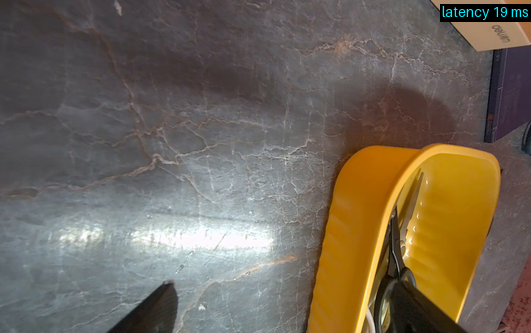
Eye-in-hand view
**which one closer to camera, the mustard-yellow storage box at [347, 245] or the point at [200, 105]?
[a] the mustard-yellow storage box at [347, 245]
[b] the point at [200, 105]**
[b]

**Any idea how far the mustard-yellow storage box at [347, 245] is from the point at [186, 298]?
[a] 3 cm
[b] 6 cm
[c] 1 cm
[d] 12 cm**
[d]

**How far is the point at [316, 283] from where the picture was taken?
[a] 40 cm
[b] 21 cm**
[b]

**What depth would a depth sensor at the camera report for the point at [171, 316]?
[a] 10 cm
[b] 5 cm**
[a]

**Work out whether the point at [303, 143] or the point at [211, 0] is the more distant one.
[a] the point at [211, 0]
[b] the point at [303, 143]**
[b]

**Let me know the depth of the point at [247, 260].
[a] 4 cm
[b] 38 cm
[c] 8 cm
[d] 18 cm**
[d]

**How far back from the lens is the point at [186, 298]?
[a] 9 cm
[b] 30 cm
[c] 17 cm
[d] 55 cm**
[c]

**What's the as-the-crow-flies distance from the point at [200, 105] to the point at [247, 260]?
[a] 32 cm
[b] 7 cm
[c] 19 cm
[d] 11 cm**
[d]

